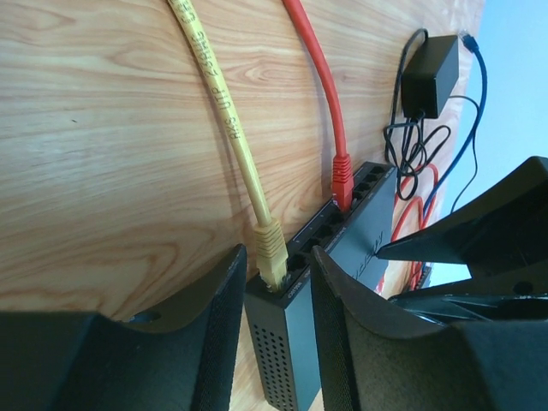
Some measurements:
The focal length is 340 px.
<question>Which lies at the greater depth: pixel (32, 336) or pixel (301, 282)?</question>
<answer>Probably pixel (301, 282).</answer>
<question>Can you tell how far pixel (187, 311) is from the camera in metres? Round it.</question>
<answer>I'd say 0.08 m.</answer>
<question>How far back from the lens is pixel (271, 273) in metres? Round it.</question>
<answer>The depth is 0.15 m.</answer>
